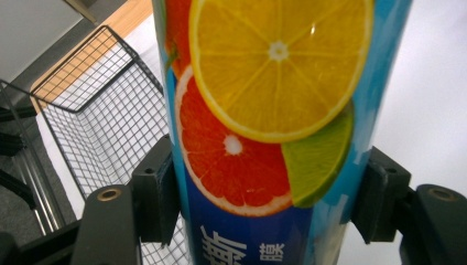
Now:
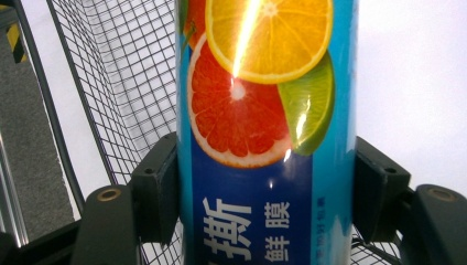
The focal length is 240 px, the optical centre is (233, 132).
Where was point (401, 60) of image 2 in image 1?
hidden
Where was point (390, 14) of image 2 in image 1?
hidden
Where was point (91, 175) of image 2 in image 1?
hidden
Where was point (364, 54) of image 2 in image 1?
hidden
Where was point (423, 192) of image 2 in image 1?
on the gripper
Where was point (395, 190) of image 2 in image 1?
on the gripper
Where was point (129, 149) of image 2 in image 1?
hidden
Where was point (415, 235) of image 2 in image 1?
on the gripper
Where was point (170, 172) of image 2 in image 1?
on the gripper
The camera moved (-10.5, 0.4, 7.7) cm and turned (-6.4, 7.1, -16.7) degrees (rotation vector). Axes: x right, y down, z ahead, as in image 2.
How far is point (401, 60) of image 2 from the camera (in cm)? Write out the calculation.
Same point in image 1: hidden, so can't triangulate
Depth by eye ≈ 24.1 cm
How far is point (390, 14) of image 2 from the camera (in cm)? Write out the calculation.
Same point in image 1: hidden, so can't triangulate
Depth by eye ≈ 25.1 cm
